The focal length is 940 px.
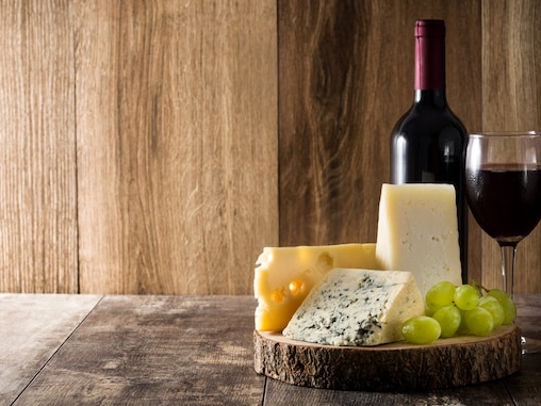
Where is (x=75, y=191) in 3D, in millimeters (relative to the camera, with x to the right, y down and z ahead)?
(-332, -20, 1592)

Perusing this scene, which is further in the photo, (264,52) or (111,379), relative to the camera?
(264,52)

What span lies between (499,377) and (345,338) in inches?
7.2

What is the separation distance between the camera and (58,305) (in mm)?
1503

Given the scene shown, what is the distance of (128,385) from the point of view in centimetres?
101

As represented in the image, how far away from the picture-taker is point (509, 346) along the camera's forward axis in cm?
102

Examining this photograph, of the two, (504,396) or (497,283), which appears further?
(497,283)

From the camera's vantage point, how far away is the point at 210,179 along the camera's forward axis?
5.16 ft

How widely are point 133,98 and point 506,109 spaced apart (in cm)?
62

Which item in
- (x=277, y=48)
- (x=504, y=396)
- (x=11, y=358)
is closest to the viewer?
(x=504, y=396)

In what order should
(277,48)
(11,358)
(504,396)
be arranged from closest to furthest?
(504,396) → (11,358) → (277,48)

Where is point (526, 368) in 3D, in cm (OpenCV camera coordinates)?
(29, 19, 107)

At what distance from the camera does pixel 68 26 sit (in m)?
1.56

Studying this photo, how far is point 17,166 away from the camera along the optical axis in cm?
160

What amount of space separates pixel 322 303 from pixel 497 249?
624 millimetres

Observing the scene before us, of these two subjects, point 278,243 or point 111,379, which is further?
point 278,243

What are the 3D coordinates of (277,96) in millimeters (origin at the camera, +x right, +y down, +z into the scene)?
(11, -176, 1548)

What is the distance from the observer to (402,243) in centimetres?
111

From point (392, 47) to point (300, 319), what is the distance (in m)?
0.65

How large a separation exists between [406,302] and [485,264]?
62cm

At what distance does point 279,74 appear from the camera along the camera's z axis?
154 cm

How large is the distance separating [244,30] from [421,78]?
1.30 feet

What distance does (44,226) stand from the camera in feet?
5.27
